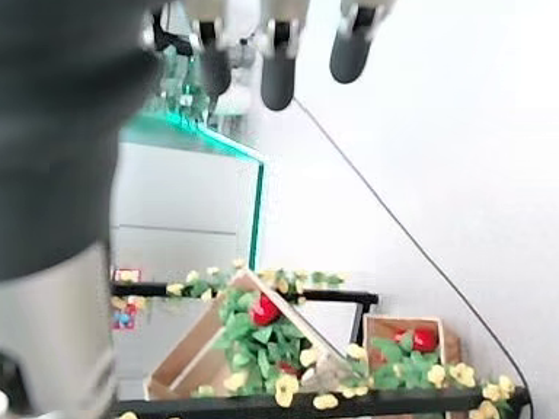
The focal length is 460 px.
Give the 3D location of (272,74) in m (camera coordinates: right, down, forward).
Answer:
(-0.003, -0.057, 0.195)

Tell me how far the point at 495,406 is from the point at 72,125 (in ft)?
3.267

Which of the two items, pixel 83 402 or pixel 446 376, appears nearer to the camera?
pixel 83 402

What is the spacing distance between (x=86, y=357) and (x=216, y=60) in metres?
0.133

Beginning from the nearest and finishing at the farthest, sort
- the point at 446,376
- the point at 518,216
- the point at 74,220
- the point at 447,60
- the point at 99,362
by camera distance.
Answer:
the point at 74,220 < the point at 99,362 < the point at 446,376 < the point at 518,216 < the point at 447,60

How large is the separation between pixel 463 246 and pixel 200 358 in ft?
2.212

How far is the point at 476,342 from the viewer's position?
1062 mm

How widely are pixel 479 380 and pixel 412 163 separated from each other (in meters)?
0.537

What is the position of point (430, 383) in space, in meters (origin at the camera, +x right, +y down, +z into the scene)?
(0.261, 0.307, 0.869)

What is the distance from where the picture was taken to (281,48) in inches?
6.99

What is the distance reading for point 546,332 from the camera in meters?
0.935

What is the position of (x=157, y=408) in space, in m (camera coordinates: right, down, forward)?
(-0.179, 0.293, 0.666)

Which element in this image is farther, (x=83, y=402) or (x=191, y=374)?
(x=191, y=374)

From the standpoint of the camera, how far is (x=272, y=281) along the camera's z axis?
1.222 m

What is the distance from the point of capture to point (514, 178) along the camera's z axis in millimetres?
1016

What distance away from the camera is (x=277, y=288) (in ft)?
4.030

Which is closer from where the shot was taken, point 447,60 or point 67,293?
point 67,293

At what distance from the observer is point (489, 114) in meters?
1.079

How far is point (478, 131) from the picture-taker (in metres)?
1.100

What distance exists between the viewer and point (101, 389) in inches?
3.93

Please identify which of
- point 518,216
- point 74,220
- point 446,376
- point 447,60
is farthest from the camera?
point 447,60

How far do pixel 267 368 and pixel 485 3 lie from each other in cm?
94.2

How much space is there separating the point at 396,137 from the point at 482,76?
11.21 inches
